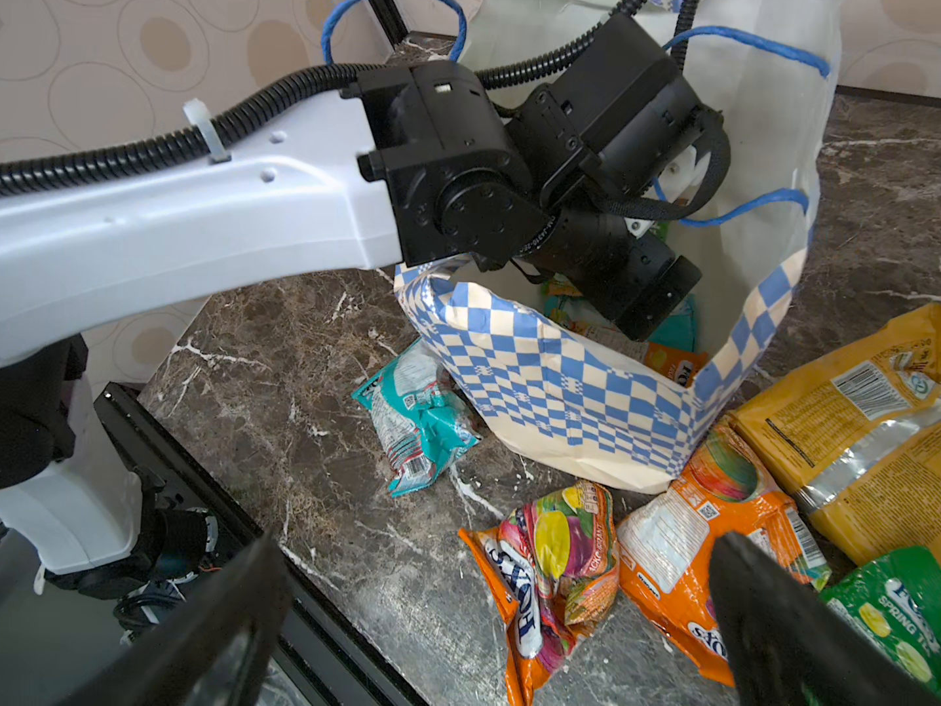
In the wrist view, how should the gripper be shifted to sit in line with the green packet at [896, 598], in millimeters?
254 mm right and 192 mm down.
Along the approach vector, what's the offset from the TCP to the green packet at [896, 598], in millimeters?
115 mm ahead.
How far away is the teal packet at [424, 420] from the hand's fingertips, in millimeters?
roughly 338 mm
